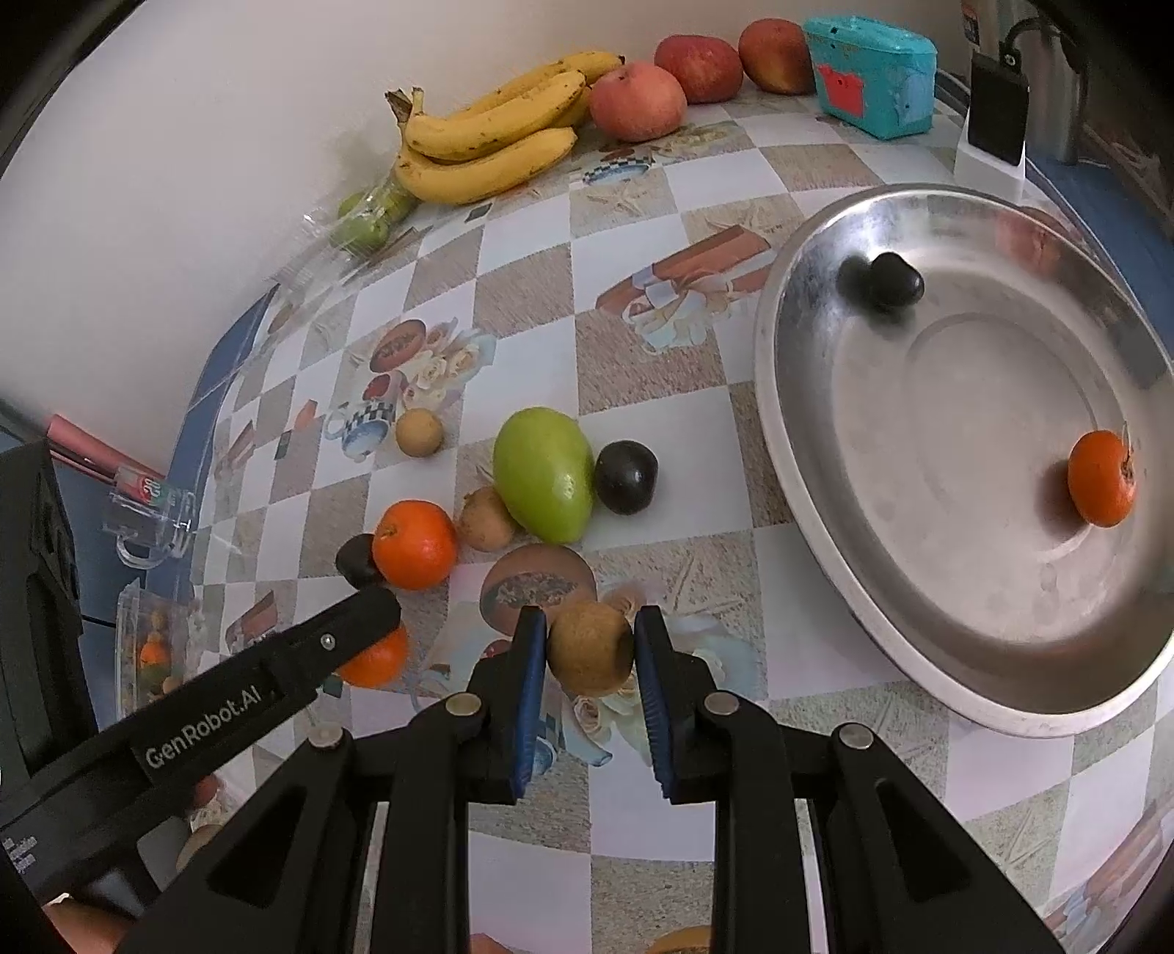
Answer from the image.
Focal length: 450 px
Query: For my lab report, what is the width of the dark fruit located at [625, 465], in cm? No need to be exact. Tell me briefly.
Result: About 2 centimeters.
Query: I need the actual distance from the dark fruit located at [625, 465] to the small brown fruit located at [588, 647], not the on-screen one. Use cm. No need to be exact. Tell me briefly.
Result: Close to 7 centimeters.
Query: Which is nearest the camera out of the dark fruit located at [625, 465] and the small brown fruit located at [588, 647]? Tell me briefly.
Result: The small brown fruit is nearer the lens.
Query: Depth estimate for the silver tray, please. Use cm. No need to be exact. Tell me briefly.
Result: Its depth is about 14 centimeters.
